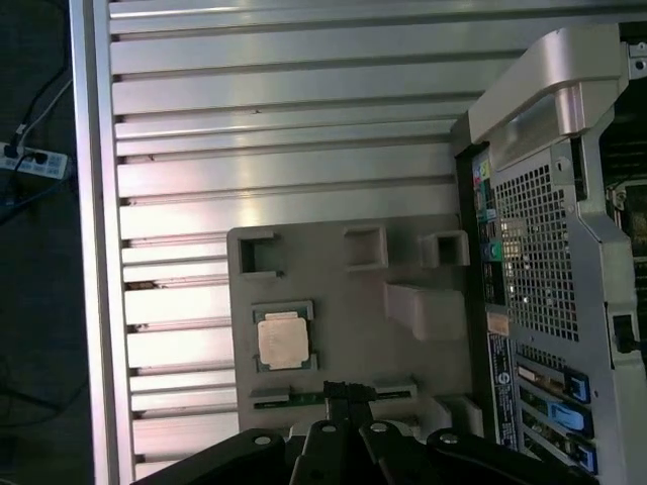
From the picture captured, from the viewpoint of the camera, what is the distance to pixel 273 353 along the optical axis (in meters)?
0.349

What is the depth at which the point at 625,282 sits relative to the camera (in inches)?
8.25

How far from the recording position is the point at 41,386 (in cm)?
115.5

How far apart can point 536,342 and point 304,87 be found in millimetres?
295

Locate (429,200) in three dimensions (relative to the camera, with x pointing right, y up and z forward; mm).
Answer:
(100, 44, 378)

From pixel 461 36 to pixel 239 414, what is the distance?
0.414 metres

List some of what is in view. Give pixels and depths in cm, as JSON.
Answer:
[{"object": "grey fixture plate", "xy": [354, 304], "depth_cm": 36.7}, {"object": "cpu", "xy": [281, 338], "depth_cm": 35.0}]

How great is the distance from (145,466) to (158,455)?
15 millimetres

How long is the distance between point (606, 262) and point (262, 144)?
287mm

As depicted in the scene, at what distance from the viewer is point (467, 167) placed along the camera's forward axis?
14.27 inches

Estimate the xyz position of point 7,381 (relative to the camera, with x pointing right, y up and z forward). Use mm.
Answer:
(-923, -392, 1155)

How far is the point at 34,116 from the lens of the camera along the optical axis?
1181 millimetres

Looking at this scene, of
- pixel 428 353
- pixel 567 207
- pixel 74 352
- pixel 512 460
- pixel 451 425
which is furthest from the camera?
pixel 74 352

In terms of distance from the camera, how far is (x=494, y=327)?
0.344 meters

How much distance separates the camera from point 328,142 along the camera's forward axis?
1.244 ft

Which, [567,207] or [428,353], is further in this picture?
[428,353]

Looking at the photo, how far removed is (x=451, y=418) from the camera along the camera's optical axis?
0.332 m

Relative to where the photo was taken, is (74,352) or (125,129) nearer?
(125,129)
